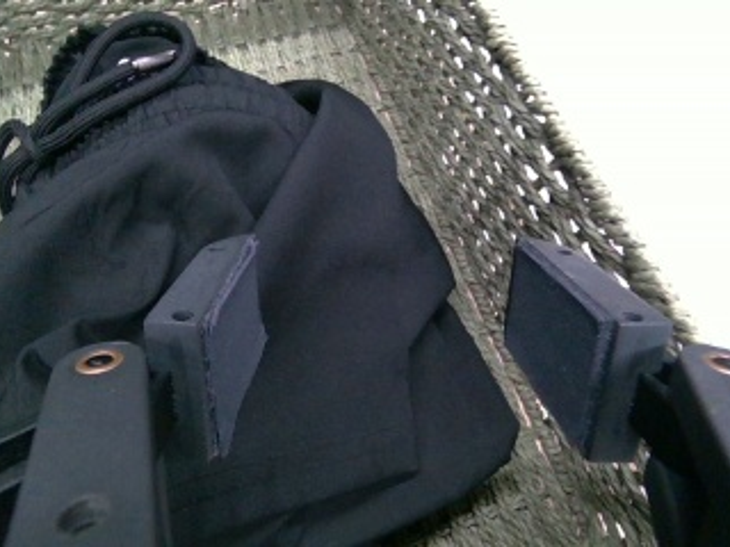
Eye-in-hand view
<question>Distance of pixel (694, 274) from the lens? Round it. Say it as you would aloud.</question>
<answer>Twenty-eight centimetres.</answer>
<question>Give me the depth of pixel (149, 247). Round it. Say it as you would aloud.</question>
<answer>Sixteen centimetres.</answer>
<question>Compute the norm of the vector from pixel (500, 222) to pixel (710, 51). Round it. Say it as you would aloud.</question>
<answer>Twenty-eight centimetres.</answer>
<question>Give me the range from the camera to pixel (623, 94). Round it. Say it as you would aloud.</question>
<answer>Thirty-three centimetres.</answer>
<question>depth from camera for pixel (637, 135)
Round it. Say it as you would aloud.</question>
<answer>Thirty-two centimetres.</answer>
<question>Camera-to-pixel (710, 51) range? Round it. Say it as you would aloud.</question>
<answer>Thirty-six centimetres.</answer>
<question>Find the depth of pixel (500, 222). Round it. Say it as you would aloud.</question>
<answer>Twenty-two centimetres.</answer>
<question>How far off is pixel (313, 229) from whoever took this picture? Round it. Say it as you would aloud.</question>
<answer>Eighteen centimetres.</answer>
